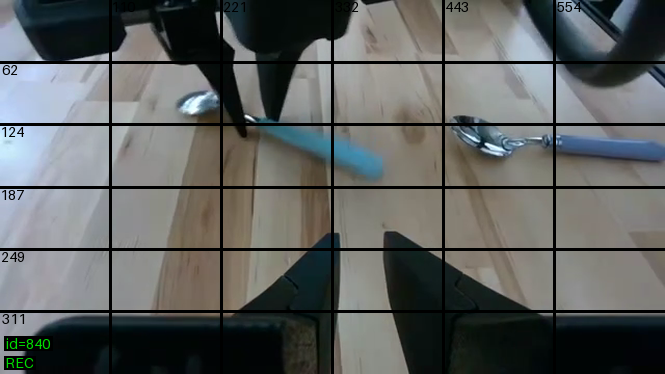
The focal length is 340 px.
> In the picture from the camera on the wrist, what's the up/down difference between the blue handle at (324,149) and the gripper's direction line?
up: 0.5cm
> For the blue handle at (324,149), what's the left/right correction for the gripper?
left: 1.8cm
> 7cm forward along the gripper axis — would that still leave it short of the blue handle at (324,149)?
yes
